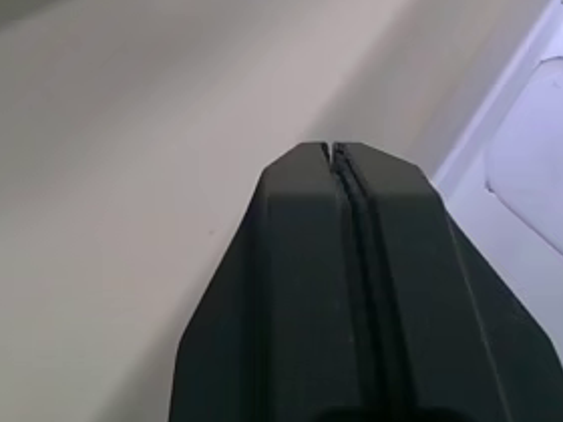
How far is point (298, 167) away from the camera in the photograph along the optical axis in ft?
0.28

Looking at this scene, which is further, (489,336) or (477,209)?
(477,209)

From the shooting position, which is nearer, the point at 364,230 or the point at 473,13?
the point at 364,230

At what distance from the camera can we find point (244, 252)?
75 mm

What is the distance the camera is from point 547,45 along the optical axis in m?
0.17

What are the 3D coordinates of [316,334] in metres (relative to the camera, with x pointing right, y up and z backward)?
(0.003, -0.009, -0.063)

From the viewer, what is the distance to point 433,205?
77 mm

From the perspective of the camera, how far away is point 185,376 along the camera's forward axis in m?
0.07

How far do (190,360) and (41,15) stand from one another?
97 mm

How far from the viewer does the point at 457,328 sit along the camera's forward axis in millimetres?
65

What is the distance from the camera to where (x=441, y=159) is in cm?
15.7

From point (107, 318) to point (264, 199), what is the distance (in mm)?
74

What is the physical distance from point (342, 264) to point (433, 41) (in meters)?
0.11

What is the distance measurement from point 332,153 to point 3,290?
0.07 m

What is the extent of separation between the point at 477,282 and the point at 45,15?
0.337 feet

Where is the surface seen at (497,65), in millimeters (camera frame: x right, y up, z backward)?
(45, 31, -164)

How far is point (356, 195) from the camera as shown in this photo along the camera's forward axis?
7.9 centimetres

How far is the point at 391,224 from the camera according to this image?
2.88 inches

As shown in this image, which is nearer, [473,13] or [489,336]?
[489,336]

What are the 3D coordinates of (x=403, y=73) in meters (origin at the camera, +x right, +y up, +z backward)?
(0.026, 0.029, -0.168)
